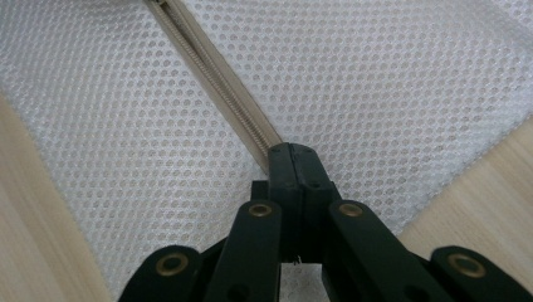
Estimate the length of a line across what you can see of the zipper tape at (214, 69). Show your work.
Real size ≈ 1.3 cm
Edges: (203, 87), (230, 68)
Size in pixels = √((230 - 203)² + (87 - 68)²) = 33 px
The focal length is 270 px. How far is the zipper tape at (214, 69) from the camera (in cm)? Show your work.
Distance = focal length · real size / size in pixels = 270 · 1.3 / 33 = 10.6 cm
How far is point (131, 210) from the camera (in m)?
0.097
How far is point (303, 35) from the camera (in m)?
0.123
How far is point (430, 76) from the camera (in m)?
0.116
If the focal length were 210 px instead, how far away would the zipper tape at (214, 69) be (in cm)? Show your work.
Distance = focal length · real size / size in pixels = 210 · 1.3 / 33 = 8.3 cm
